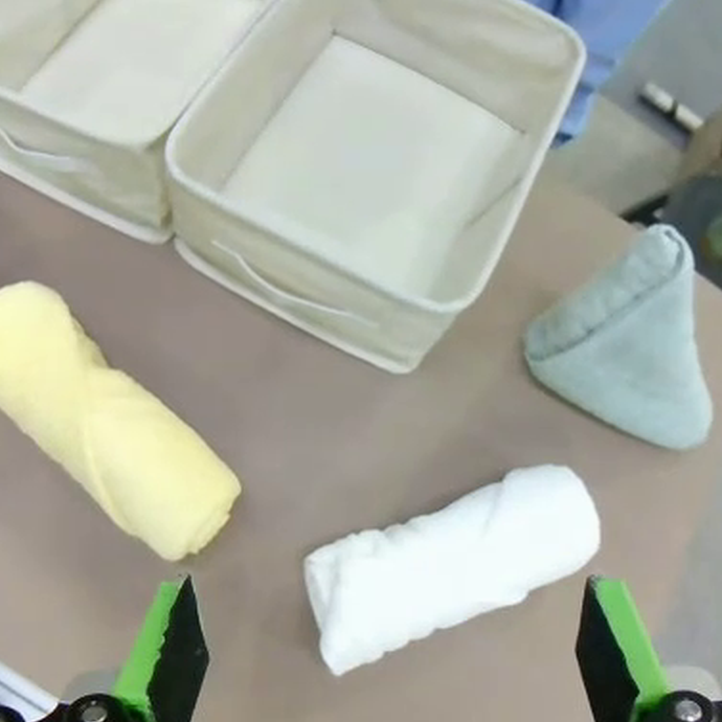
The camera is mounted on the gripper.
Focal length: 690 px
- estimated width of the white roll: 7.6 cm.
